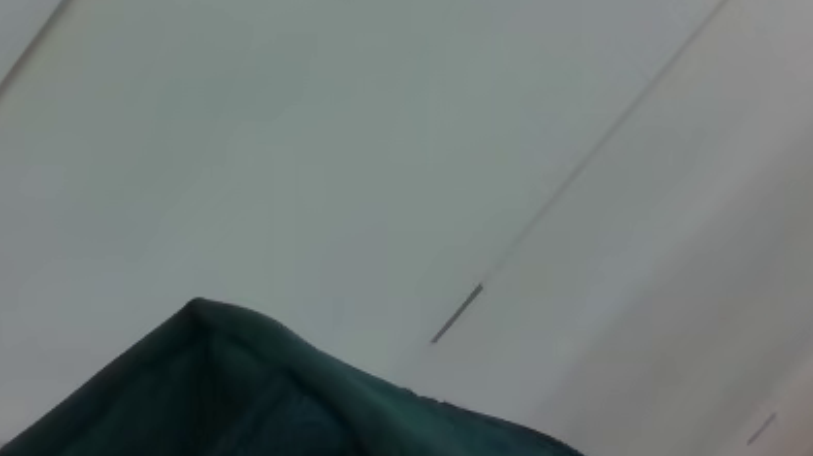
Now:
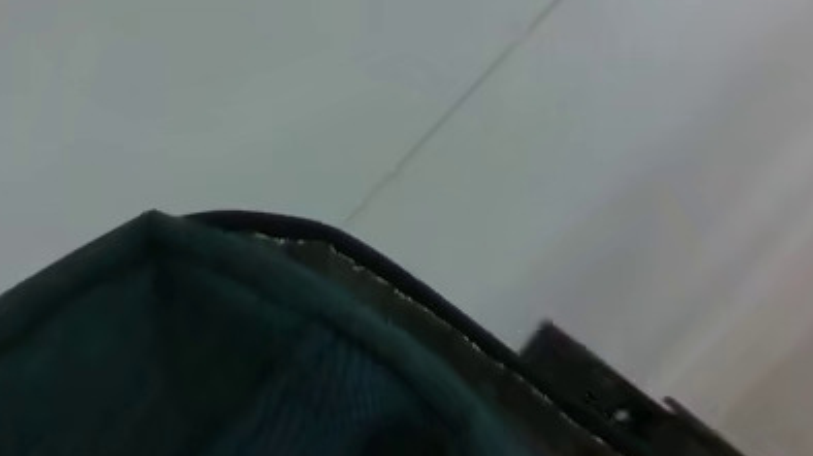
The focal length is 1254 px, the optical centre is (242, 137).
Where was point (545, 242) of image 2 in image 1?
[710, 238]
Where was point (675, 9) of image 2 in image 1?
out of view
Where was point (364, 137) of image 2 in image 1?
[515, 183]
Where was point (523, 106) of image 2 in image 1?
[679, 121]
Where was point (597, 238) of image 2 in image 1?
[765, 223]
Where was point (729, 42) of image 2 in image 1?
out of view
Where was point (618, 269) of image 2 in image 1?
[788, 247]
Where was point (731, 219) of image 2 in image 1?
out of view
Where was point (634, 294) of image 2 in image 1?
[807, 266]
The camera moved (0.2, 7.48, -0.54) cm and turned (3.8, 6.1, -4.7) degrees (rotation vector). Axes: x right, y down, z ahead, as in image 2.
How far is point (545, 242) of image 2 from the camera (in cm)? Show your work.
Match in image 1: (710, 238)
Lens distortion: small
Without the rotation = (710, 238) rotated by (-3.8, -6.1, 4.7) degrees = (554, 349)
Shift in y = 349 − 242 = 107 px
Pixels from centre = 349 − 137 = 212 px
Depth = (focal length × move down − pixels from centre × move ahead) / shift = (1254 × 7.48 − 212 × (-0.54)) / 107 = (9379.92 − (-114.48)) / 107 = 9494.4 / 107 = 88.7 cm
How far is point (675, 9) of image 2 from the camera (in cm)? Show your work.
Match in image 1: out of view, so can't triangulate
Depth ≈ 78.0 cm
